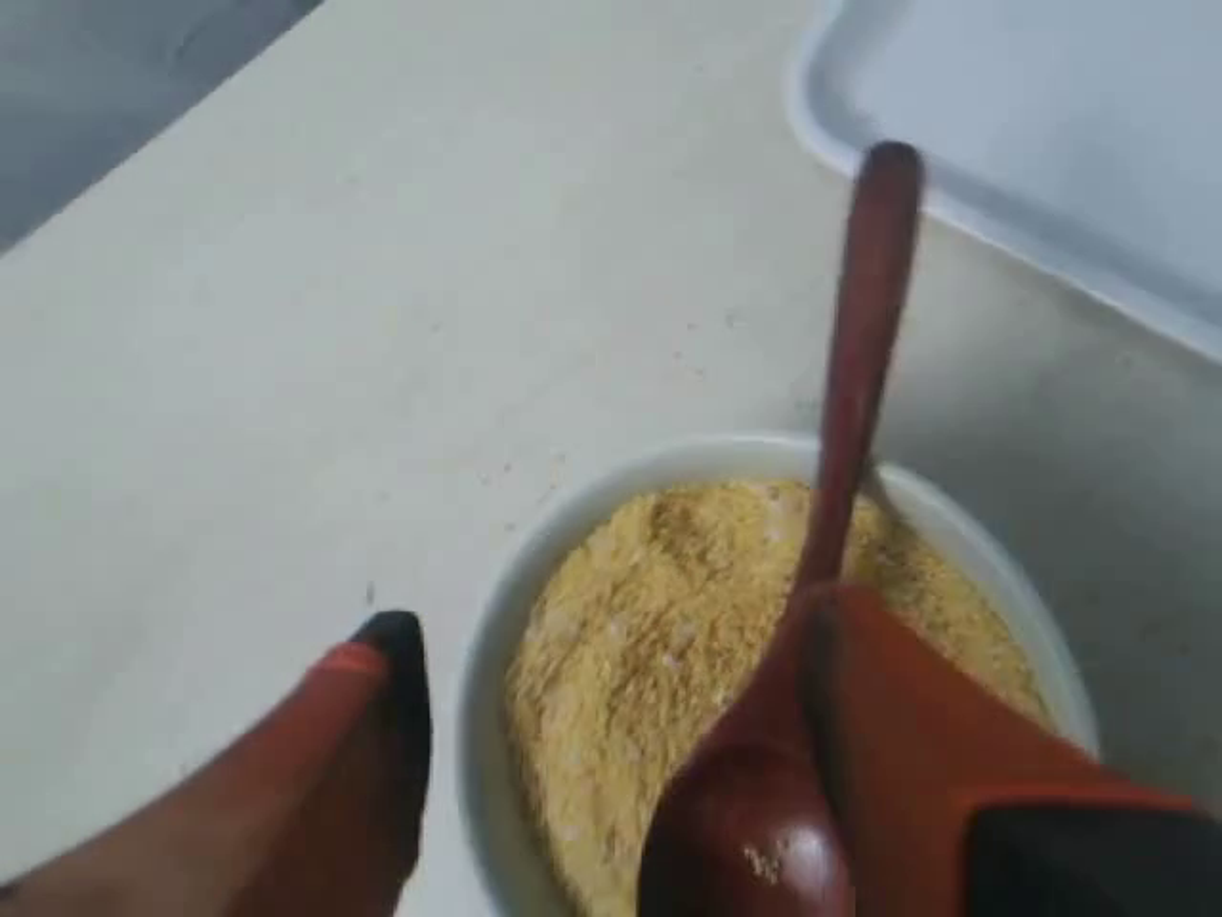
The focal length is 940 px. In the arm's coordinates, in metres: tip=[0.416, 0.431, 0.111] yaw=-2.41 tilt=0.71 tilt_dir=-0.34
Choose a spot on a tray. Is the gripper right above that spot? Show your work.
Tray: at (1068, 136)
Going straight down, the gripper lands at: (757, 676)
Error right in the image ≈ 0.073 m
Error up in the image ≈ 0.134 m
Image right, in the arm's axes = (cos(yaw), sin(yaw)) = (cos(-2.41), sin(-2.41)) = (-0.744, -0.668)
Image up, in the arm's axes = (-sin(yaw), cos(yaw)) = (0.668, -0.744)
Move = error right · image right + error up · image up = 0.073 · (-0.744, -0.668) + 0.134 · (0.668, -0.744) = (0.035, -0.148) m
Goal = tip + move = (0.416, 0.431) + (0.035, -0.148) = (0.451, 0.283) m
Distance to move = √(0.035² + (-0.148)²) = 0.152 m
Lined up (within 0.02 m)? 0.152 ≥ 0.02, so no
